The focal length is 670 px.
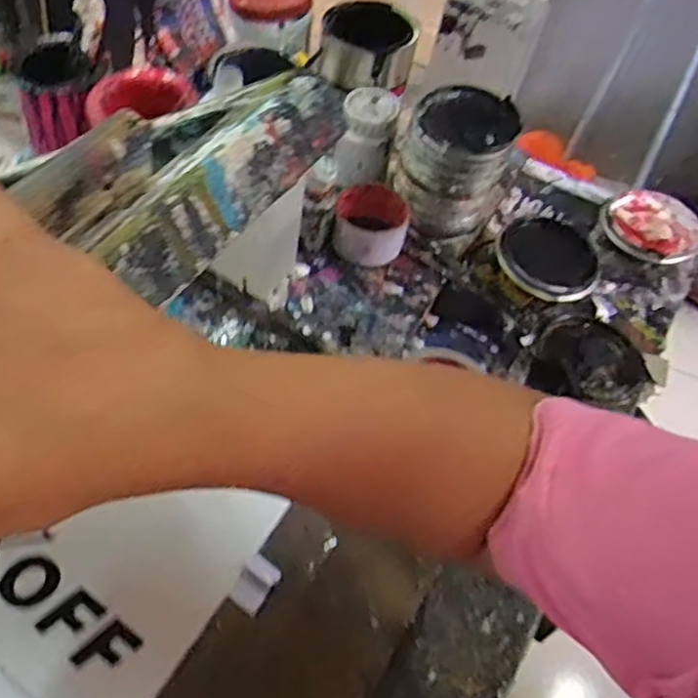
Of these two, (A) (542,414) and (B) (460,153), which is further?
(B) (460,153)

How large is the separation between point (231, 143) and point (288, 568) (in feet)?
1.26

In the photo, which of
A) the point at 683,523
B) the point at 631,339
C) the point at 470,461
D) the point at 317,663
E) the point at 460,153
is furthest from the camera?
the point at 631,339

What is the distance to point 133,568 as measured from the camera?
0.58 m

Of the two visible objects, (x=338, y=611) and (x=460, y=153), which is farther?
(x=460, y=153)

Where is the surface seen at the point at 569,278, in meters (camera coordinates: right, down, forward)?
(0.223, -0.077, 0.753)

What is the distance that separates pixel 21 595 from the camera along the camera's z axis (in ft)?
1.67

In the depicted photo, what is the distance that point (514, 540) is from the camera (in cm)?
34.2

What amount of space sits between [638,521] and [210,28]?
25.71 inches

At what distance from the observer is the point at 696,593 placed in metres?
0.29

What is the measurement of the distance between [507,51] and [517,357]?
1.017 feet

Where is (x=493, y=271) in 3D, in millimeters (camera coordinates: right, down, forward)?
(146, -84, 745)

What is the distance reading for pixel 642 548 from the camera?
0.30 m

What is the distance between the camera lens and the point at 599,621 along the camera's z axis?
315 mm

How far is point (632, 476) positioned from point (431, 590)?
0.945 ft

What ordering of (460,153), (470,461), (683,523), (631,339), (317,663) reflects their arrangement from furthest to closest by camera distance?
(631,339) > (460,153) > (317,663) > (470,461) > (683,523)

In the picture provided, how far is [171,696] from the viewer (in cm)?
49.7

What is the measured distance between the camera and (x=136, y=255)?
0.25 metres

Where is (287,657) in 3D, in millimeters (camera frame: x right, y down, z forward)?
(-51, 232, 526)

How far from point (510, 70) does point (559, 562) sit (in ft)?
1.79

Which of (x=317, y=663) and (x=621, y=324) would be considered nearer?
(x=317, y=663)

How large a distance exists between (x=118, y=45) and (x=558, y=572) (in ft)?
3.99

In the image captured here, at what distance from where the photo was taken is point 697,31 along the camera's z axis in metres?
1.61
